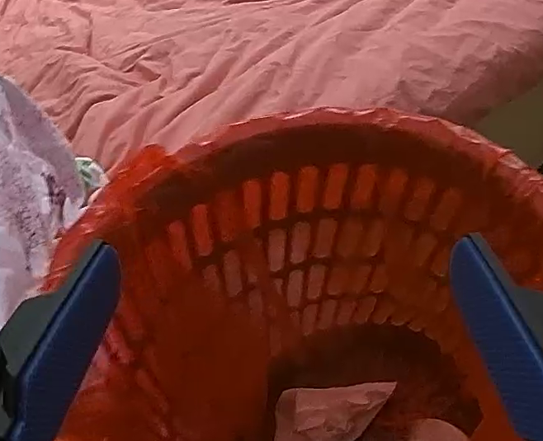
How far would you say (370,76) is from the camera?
0.695 metres

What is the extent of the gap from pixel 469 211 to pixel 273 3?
82.2 centimetres

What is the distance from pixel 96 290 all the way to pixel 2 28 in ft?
5.252

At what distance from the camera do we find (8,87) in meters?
0.481

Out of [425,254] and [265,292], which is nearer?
[425,254]

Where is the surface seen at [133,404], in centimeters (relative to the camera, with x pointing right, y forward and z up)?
(-8.1, 28.5, -11.3)

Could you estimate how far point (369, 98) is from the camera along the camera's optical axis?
2.202ft

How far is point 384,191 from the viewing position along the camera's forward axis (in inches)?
12.25

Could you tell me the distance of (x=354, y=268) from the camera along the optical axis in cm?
37.8

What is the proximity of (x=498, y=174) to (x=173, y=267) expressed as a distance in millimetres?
201

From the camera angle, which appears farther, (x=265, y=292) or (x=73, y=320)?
(x=265, y=292)

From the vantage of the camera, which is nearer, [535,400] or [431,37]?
[535,400]

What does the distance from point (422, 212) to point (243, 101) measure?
0.491m

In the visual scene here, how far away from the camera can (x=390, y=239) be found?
34.0 centimetres

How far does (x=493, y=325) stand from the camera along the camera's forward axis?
9.1 centimetres

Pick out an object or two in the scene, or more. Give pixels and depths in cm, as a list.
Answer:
- red bin (537, 200): 21.0 cm

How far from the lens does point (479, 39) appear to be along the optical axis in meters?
0.691

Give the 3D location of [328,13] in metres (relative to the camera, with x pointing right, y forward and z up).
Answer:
(0.103, 0.869, 0.374)
